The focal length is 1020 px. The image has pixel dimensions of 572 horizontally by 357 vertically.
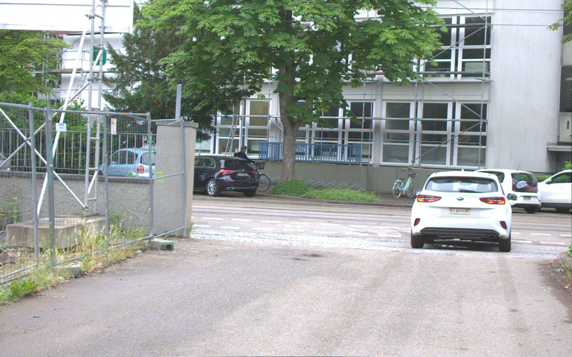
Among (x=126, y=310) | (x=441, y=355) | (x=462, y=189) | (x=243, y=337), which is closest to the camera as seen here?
(x=441, y=355)

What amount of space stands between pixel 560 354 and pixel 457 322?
1.67m

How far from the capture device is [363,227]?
23684 mm

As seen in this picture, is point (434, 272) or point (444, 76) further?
point (444, 76)

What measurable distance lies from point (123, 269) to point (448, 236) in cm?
755

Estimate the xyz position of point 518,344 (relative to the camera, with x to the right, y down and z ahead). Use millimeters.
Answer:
(1961, 1408, 8546)

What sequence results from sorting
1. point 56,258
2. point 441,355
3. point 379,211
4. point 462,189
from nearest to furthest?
point 441,355 < point 56,258 < point 462,189 < point 379,211

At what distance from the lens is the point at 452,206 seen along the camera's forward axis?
17976 millimetres

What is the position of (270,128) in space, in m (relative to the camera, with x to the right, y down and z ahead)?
(-0.75, -2.46, 54.82)

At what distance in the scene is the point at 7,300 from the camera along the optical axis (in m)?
9.79

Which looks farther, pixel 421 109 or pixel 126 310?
pixel 421 109

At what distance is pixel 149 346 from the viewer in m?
8.09

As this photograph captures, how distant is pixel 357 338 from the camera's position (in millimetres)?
8682

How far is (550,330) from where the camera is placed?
30.4 ft

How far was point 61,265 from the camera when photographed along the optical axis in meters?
11.6

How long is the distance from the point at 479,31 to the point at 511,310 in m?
40.1

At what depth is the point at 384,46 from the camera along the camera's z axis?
121 feet

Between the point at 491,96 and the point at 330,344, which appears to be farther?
the point at 491,96

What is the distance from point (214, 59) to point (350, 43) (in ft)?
17.7

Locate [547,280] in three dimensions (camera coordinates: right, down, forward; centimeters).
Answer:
(340, 135, 1317)

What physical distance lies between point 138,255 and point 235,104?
29115 millimetres

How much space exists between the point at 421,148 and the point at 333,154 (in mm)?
4765

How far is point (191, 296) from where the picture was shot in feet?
35.2
